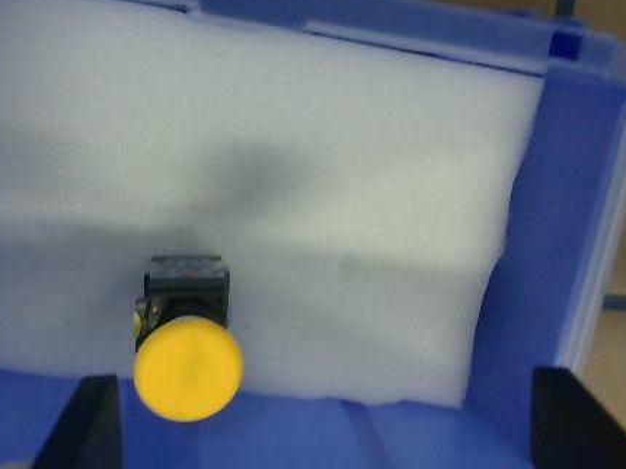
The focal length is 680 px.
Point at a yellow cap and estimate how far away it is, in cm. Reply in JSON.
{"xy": [188, 361], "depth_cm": 23.9}
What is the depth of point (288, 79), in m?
0.302
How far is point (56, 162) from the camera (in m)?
0.294
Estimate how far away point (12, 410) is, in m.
0.288
